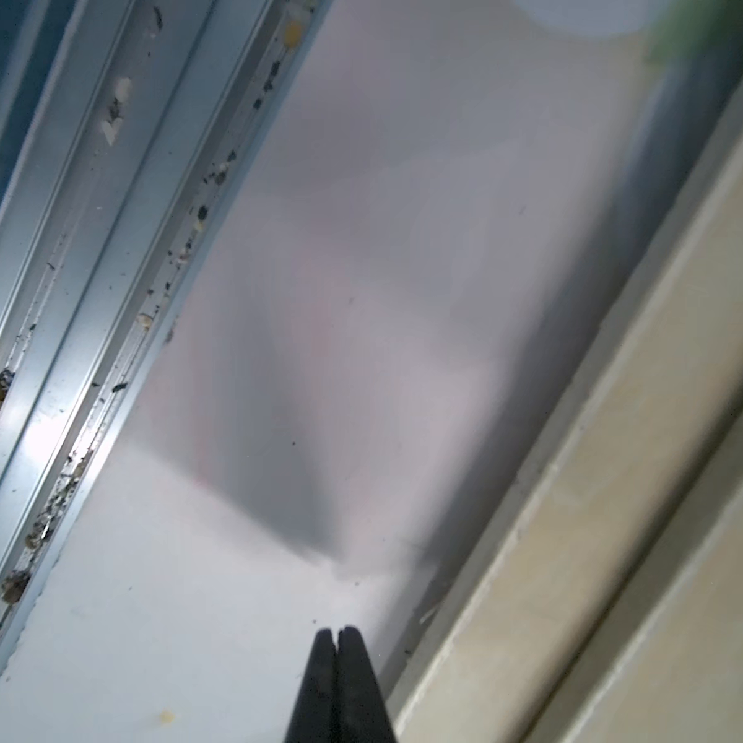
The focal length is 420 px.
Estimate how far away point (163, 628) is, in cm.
11.8
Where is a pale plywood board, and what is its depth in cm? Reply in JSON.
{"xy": [670, 349], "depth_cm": 8.5}
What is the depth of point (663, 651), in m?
0.099
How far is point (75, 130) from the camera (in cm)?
11.7
